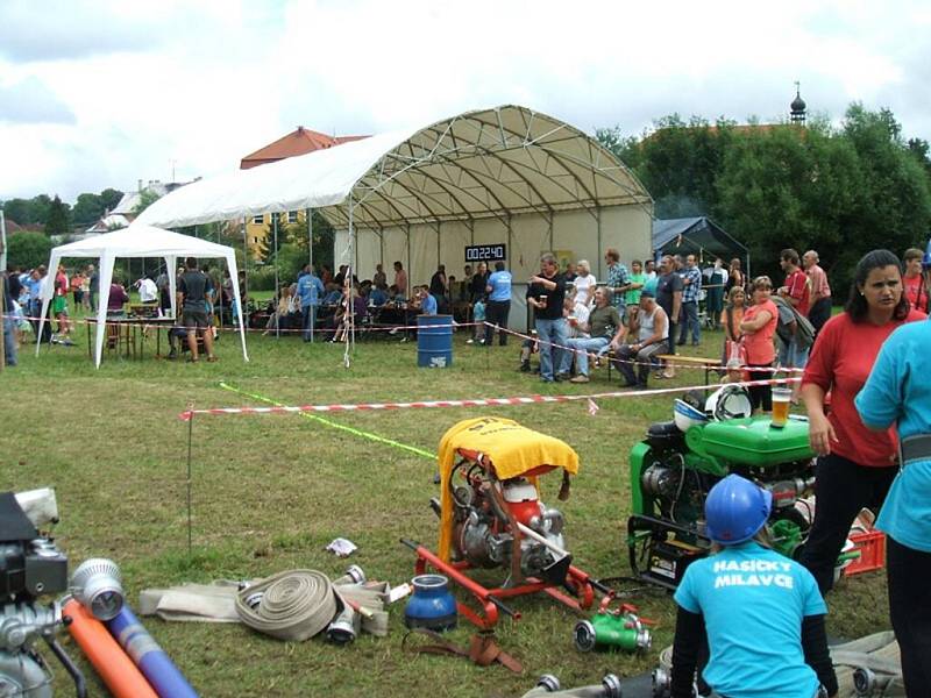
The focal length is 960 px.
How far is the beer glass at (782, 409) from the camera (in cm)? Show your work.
Opposite edges: (781, 386), (780, 428)
True span ≈ 22.0 cm
Span in the image = √((781 - 780)² + (428 - 386)²) = 42 px
Depth = focal length × true span / span in the image = 960 × 22.0 / 42 = 502.9 cm
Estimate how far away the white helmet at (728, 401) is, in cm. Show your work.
Opposite edges: (704, 406), (751, 406)
True span ≈ 27.3 cm
Span in the image = 751 - 704 = 47 px
Depth = focal length × true span / span in the image = 960 × 27.3 / 47 = 557.6 cm
